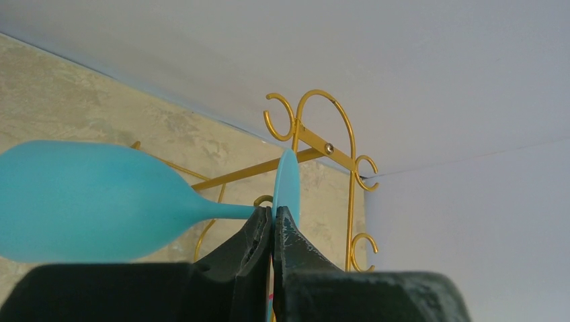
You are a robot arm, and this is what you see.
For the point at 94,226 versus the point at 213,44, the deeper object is the point at 213,44.
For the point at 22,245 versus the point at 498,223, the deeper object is the point at 498,223.
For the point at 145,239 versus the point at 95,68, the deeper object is the point at 95,68.
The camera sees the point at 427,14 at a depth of 320 mm.
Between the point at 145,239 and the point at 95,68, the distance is 392 mm.
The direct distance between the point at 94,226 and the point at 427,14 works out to 367 mm.
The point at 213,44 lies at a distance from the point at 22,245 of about 308 mm.
